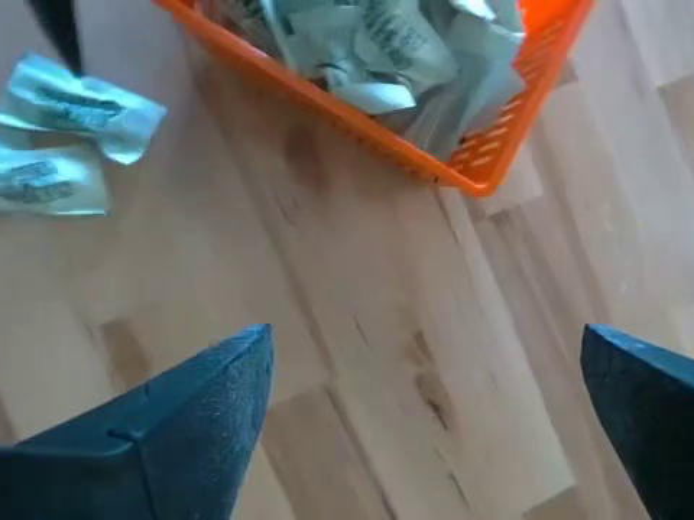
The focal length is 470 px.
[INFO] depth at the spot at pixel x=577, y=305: 9.2 in
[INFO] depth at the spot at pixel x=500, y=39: 6.8 in
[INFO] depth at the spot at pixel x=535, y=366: 9.0 in
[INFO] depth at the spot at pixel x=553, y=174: 9.3 in
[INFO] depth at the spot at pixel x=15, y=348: 8.2 in
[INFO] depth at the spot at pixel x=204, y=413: 3.0 in
